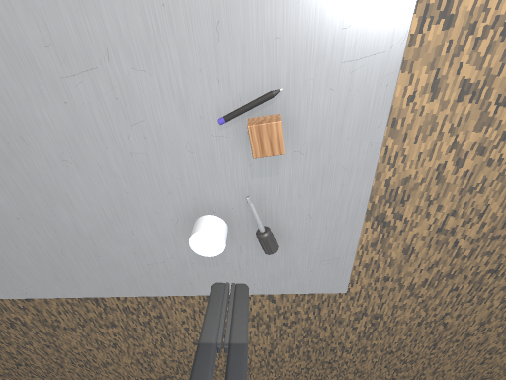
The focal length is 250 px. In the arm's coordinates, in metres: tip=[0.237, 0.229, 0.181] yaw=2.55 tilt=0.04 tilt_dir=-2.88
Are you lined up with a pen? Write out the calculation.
Pen: pixel (248, 106)
Where the gripper would land: (249, 110)
Gap right in the picture ≈ -0.001 m
Gap up in the picture ≈ 0.008 m
Picture right, in the arm's axes = (cos(yaw), sin(yaw)) = (cos(2.55), sin(2.55)) = (-0.830, 0.558)
Picture up, in the arm's axes = (-sin(yaw), cos(yaw)) = (-0.558, -0.830)
Move = gap right × picture right + gap up × picture up = -0.001 × (-0.830, 0.558) + 0.008 × (-0.558, -0.830) = (-0.004, -0.007) m
Goal = tip + move = (0.237, 0.229) + (-0.004, -0.007) = (0.233, 0.222) m
Length of the move = √((-0.004)² + (-0.007)²) = 0.008 m
Lined up (within 0.02 m)? 0.008 < 0.02, so yes
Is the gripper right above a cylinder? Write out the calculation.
Cylinder: pixel (209, 236)
Where the gripper would land: (249, 110)
Gap right in the picture ≈ -0.060 m
Gap up in the picture ≈ -0.185 m
Picture right, in the arm's axes = (cos(yaw), sin(yaw)) = (cos(2.55), sin(2.55)) = (-0.830, 0.558)
Picture up, in the arm's axes = (-sin(yaw), cos(yaw)) = (-0.558, -0.830)
Move = gap right × picture right + gap up × picture up = -0.060 × (-0.830, 0.558) + (-0.185) × (-0.558, -0.830) = (0.153, 0.120) m
Goal = tip + move = (0.237, 0.229) + (0.153, 0.120) = (0.390, 0.349) m
Length of the move = √(0.153² + 0.120²) = 0.194 m
Lined up (within 0.02 m)? 0.194 ≥ 0.02, so no
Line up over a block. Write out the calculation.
Block: pixel (266, 136)
Where the gripper would land: (249, 110)
Gap right in the picture ≈ 0.023 m
Gap up in the picture ≈ -0.022 m
Picture right, in the arm's axes = (cos(yaw), sin(yaw)) = (cos(2.55), sin(2.55)) = (-0.830, 0.558)
Picture up, in the arm's axes = (-sin(yaw), cos(yaw)) = (-0.558, -0.830)
Move = gap right × picture right + gap up × picture up = 0.023 × (-0.830, 0.558) + (-0.022) × (-0.558, -0.830) = (-0.007, 0.031) m
Goal = tip + move = (0.237, 0.229) + (-0.007, 0.031) = (0.230, 0.260) m
Length of the move = √((-0.007)² + 0.031²) = 0.032 m
Lined up to begin with (within 0.02 m)? 0.032 ≥ 0.02, so no
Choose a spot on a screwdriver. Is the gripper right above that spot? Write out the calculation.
Screwdriver: pixel (263, 232)
Where the gripper would land: (249, 110)
Gap right in the picture ≈ 0.026 m
Gap up in the picture ≈ -0.192 m
Picture right, in the arm's axes = (cos(yaw), sin(yaw)) = (cos(2.55), sin(2.55)) = (-0.830, 0.558)
Picture up, in the arm's axes = (-sin(yaw), cos(yaw)) = (-0.558, -0.830)
Move = gap right × picture right + gap up × picture up = 0.026 × (-0.830, 0.558) + (-0.192) × (-0.558, -0.830) = (0.086, 0.174) m
Goal = tip + move = (0.237, 0.229) + (0.086, 0.174) = (0.323, 0.403) m
Length of the move = √(0.086² + 0.174²) = 0.194 m
Lined up (within 0.02 m)? 0.194 ≥ 0.02, so no
